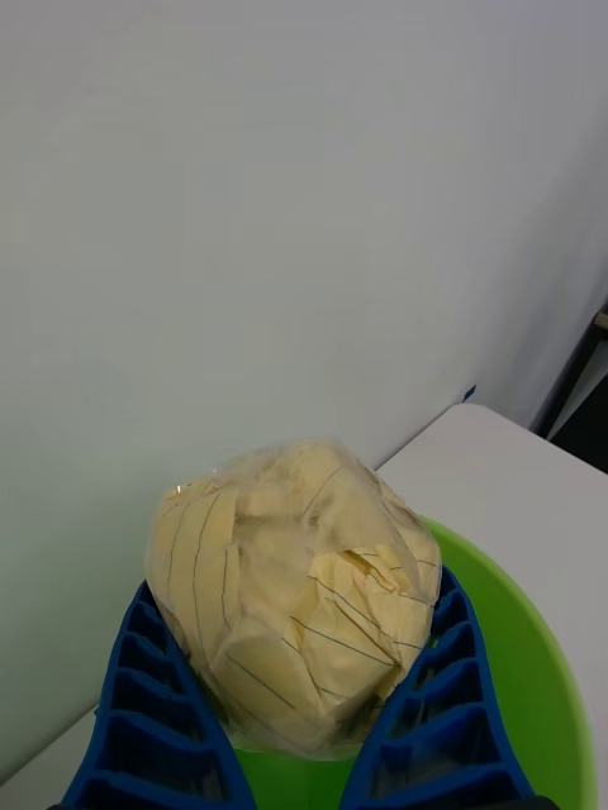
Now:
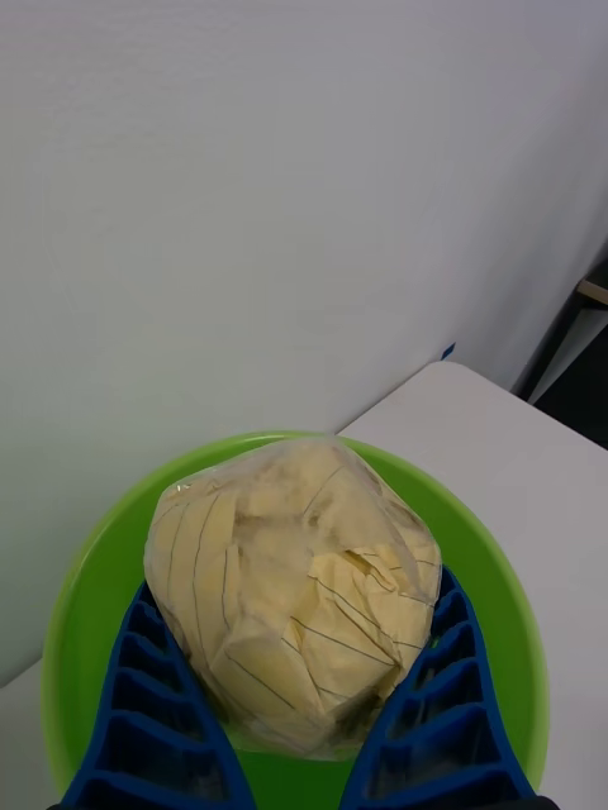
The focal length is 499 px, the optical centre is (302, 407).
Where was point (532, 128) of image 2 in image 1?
[544, 185]
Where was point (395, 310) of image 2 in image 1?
[419, 360]
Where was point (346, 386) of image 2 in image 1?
[372, 434]
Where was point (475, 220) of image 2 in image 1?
[492, 272]
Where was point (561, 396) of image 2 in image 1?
[579, 431]
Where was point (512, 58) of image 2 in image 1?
[523, 128]
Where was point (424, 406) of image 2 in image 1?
[448, 450]
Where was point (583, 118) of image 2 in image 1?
[591, 172]
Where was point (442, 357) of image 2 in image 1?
[464, 399]
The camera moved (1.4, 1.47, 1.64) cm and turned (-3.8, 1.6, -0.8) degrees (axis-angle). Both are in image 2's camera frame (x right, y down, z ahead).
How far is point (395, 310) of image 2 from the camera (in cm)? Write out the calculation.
Match in image 1: (419, 360)
Lens distortion: small
With the camera's turn undone = (419, 360) rotated by (3.8, -1.6, 0.8) degrees = (406, 328)
Shift in y = 328 - 310 = 18 px
Pixels from centre = 328 - 407 = -79 px
Depth = (focal length * move down - pixels from centre * move ahead) / shift = (499 * 1.47 - (-79) * 1.64) / 18 = (733.53 - (-129.56)) / 18 = 863.09 / 18 = 47.9 cm
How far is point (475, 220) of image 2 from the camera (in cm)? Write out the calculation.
Match in image 1: (492, 272)
Lens distortion: small
With the camera's turn undone = (492, 272) rotated by (3.8, -1.6, 0.8) degrees = (482, 240)
Shift in y = 240 - 220 = 20 px
Pixels from centre = 240 - 407 = -167 px
Depth = (focal length * move down - pixels from centre * move ahead) / shift = (499 * 1.47 - (-167) * 1.64) / 20 = (733.53 - (-273.88)) / 20 = 1007.41 / 20 = 50.4 cm
